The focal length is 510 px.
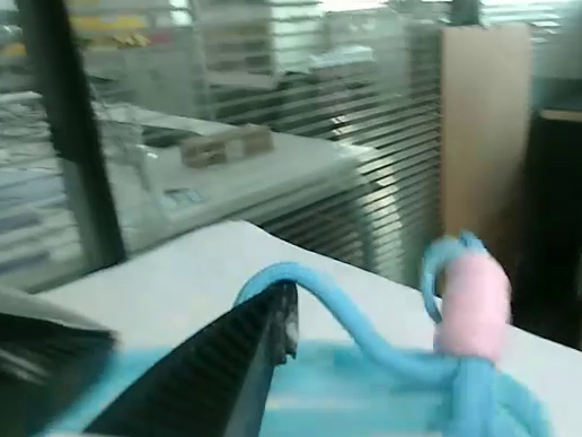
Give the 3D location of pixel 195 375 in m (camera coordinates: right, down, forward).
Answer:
(-0.018, 0.030, 0.100)

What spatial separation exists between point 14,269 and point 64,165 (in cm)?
17.5

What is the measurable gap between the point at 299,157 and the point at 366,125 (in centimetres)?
21.7

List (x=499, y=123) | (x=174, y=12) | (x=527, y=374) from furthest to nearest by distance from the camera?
(x=499, y=123) → (x=174, y=12) → (x=527, y=374)

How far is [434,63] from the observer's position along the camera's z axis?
1331 millimetres

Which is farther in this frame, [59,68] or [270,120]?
[270,120]

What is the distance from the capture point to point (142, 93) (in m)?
0.84

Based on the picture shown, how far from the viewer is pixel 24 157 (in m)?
0.76

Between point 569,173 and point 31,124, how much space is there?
77.54 inches

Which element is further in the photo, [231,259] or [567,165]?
[567,165]

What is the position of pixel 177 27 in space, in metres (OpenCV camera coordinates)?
(-0.183, -0.310, 0.847)

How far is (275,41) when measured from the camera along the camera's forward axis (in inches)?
38.67

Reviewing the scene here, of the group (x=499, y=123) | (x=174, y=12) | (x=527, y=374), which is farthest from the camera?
(x=499, y=123)

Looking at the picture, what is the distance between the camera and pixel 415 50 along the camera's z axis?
1.26 metres

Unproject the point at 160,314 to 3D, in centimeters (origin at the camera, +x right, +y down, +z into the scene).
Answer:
(-17.5, 12.9, 70.0)

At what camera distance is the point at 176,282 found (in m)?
0.78

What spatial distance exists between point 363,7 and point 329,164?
349 mm

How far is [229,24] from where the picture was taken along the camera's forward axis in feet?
2.98

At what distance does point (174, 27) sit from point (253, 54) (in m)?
0.16

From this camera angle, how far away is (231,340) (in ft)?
0.36

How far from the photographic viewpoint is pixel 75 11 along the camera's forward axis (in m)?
0.74

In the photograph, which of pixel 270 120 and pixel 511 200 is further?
pixel 511 200

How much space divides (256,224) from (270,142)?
170 mm
